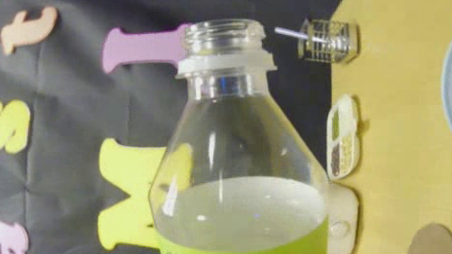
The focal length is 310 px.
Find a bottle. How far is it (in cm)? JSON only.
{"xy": [236, 197], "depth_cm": 8.8}
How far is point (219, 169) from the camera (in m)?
0.090
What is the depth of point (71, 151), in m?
0.828
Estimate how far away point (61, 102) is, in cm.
82.4
